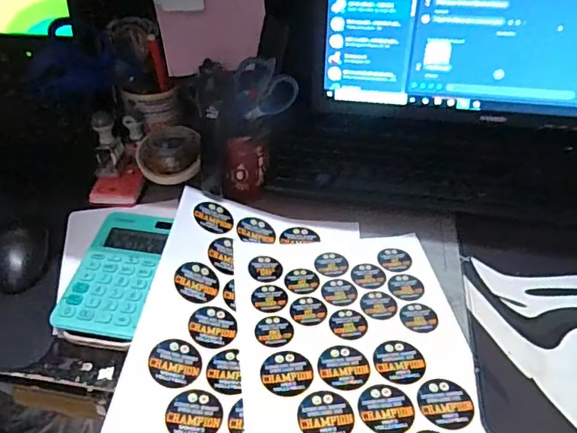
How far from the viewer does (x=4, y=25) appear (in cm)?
68.4

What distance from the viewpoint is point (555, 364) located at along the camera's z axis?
47.1cm

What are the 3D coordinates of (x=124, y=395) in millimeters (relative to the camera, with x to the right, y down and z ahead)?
(-134, 146, 425)

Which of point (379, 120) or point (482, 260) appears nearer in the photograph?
point (482, 260)

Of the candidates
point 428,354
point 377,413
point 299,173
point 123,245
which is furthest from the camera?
point 299,173

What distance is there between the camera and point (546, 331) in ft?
1.633

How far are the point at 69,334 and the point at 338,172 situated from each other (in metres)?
0.352

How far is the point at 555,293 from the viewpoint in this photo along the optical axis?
1.765 feet

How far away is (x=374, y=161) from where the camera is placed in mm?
648

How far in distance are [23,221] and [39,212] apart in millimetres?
20

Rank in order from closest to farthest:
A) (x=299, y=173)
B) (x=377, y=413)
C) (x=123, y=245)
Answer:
(x=377, y=413) → (x=123, y=245) → (x=299, y=173)

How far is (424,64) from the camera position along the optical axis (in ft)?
1.991

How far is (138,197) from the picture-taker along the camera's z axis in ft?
2.142

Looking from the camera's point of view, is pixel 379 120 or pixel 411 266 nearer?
pixel 411 266

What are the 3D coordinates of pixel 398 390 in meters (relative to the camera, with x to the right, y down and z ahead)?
(0.095, 0.150, 0.449)

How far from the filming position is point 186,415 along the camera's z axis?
42.8 cm

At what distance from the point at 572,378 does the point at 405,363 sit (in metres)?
0.144

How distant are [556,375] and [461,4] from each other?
38.6 centimetres

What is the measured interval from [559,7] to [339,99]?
0.252 metres

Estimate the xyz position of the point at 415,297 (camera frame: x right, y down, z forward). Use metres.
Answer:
(0.129, 0.082, 0.533)

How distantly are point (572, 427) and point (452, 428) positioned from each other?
9.7 centimetres

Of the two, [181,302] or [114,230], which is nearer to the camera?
[181,302]

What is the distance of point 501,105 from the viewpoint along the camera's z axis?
24.34 inches
